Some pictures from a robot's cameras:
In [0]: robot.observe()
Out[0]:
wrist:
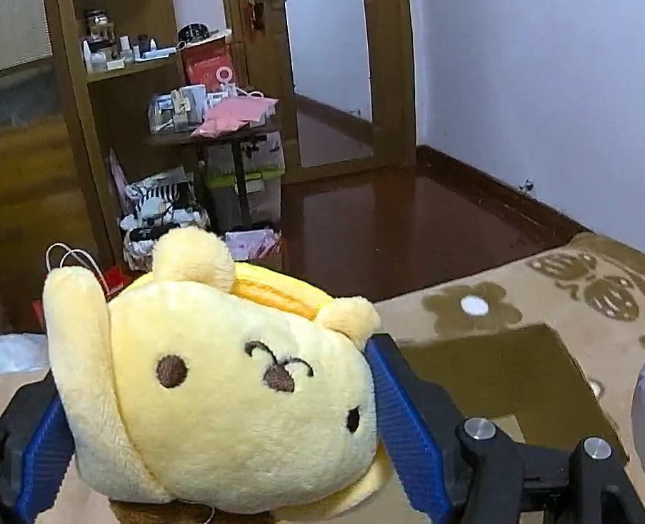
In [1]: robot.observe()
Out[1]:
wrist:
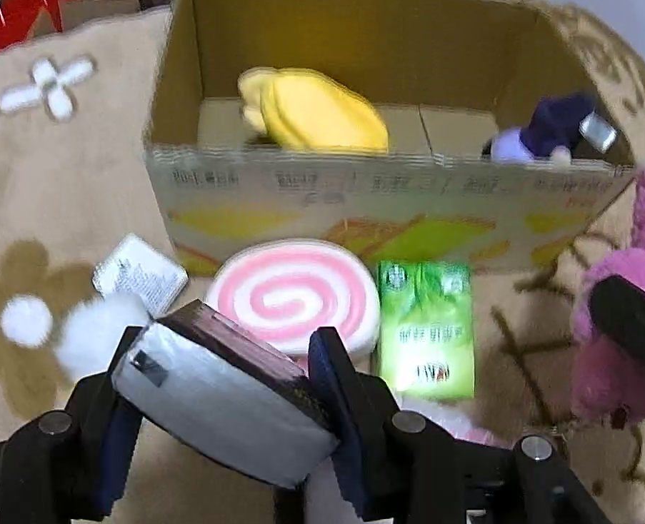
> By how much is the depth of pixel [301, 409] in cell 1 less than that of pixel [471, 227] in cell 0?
161.6 cm
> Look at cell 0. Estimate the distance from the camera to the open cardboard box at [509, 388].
~34.6 cm
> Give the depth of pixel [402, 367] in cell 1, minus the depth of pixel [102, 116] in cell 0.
-100.9 cm
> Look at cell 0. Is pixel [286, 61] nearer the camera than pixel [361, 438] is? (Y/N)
N
